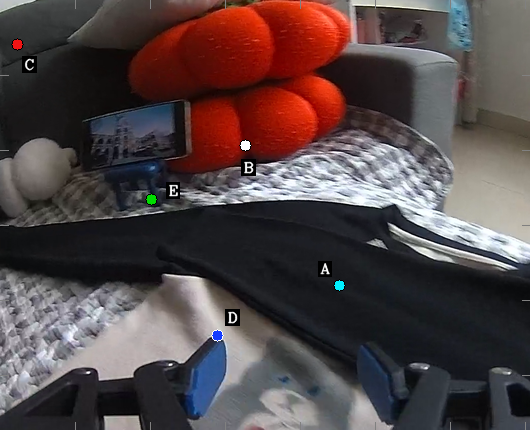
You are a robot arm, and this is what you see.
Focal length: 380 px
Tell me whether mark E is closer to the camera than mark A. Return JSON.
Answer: {"result": false}
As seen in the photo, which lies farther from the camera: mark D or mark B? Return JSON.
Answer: {"result": "mark B"}
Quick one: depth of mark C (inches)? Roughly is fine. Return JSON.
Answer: {"result_in": 25}
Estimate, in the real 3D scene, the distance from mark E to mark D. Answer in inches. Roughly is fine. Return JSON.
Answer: {"result_in": 12}
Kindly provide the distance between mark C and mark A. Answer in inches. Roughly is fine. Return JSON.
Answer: {"result_in": 32}
